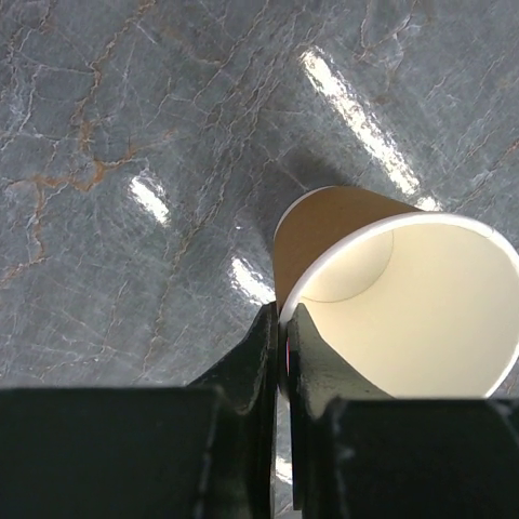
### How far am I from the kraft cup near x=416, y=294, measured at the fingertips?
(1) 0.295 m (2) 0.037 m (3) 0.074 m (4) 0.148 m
(3)

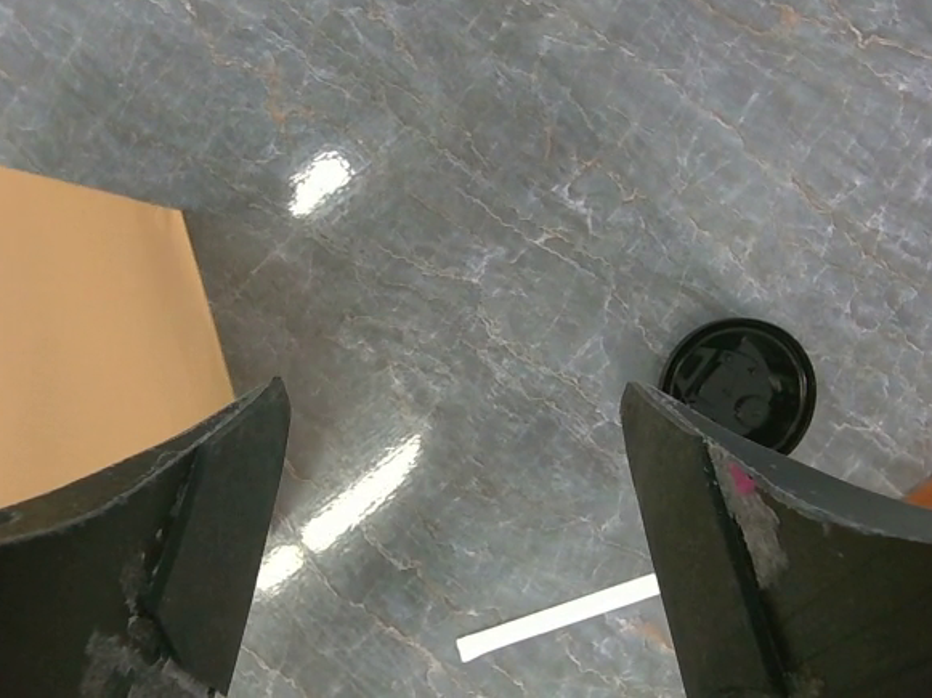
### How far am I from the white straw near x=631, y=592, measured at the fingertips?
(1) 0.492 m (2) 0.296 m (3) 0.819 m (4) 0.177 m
(2)

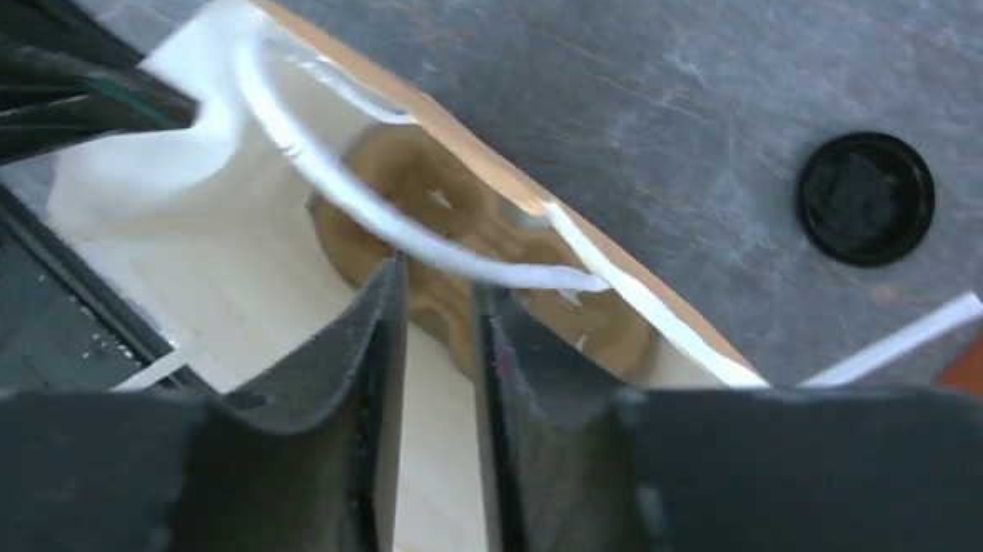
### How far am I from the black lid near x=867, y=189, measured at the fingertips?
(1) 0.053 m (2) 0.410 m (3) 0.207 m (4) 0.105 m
(2)

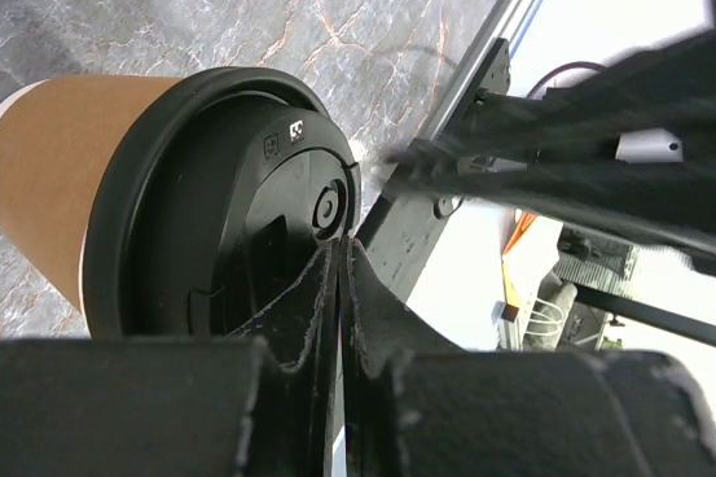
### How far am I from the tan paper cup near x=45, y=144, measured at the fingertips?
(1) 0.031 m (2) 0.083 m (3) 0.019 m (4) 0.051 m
(2)

